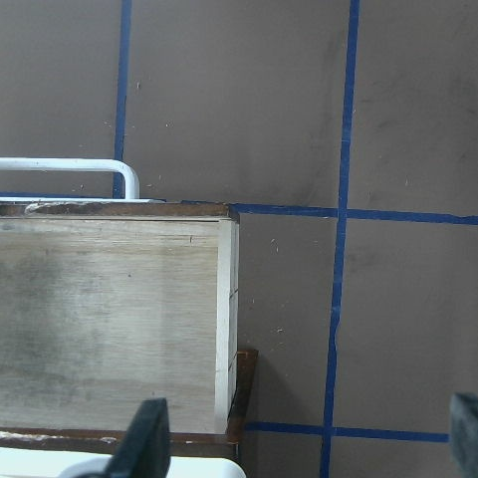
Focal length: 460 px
Along the gripper's pointing direction, the white handle near x=98, y=166 lies ahead of the fingertips by 21.0 cm.
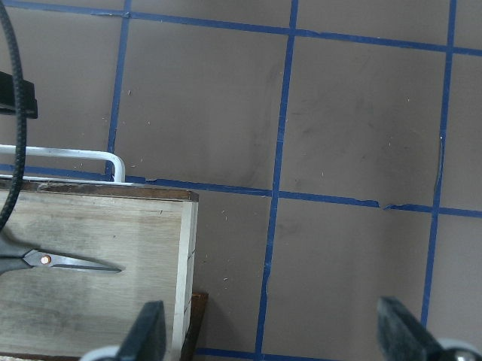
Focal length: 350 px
Along the gripper's pointing direction, the white handle near x=7, y=150 lies ahead of the fingertips by 20.7 cm.
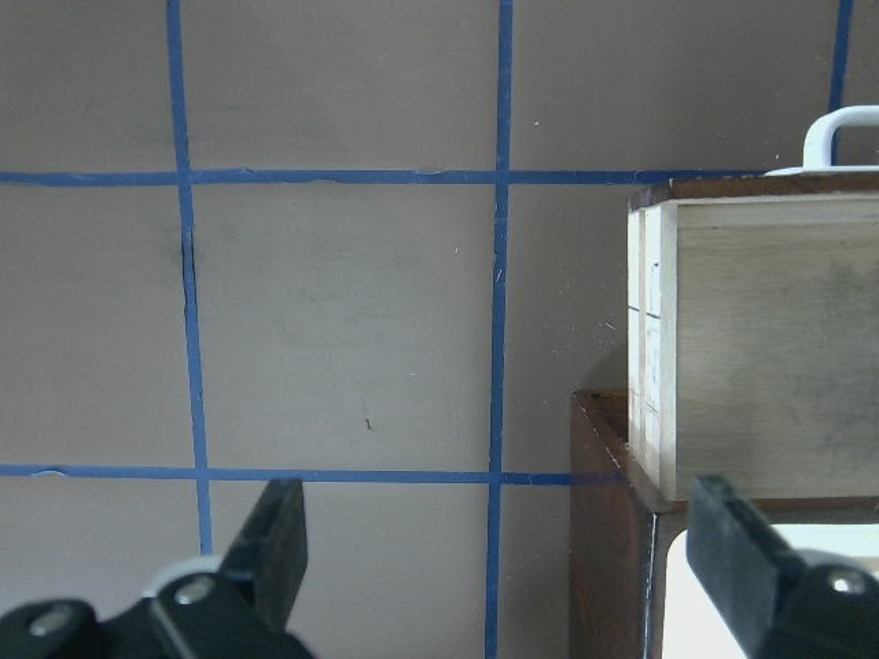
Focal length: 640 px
Along the gripper's pointing direction, the white handle near x=859, y=116 lies ahead of the fingertips by 19.6 cm.
